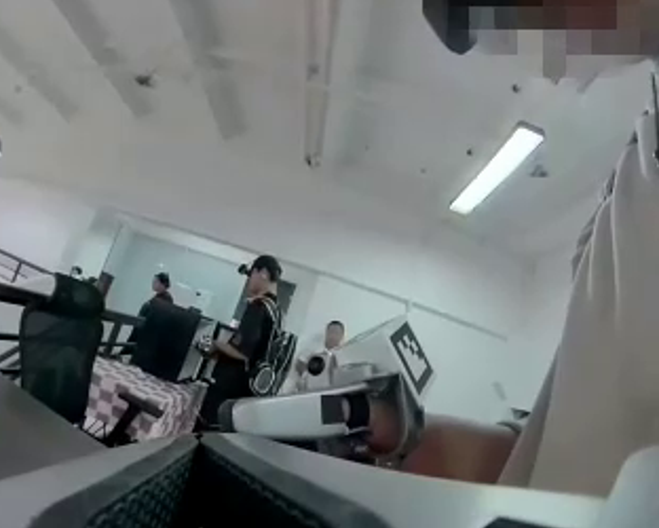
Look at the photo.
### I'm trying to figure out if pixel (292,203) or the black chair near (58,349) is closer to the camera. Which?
Going with the black chair near (58,349).

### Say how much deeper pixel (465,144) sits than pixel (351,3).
Roughly 1.12 m farther from the camera.

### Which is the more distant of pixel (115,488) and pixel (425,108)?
Pixel (425,108), I'd say.

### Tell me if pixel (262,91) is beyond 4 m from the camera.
no

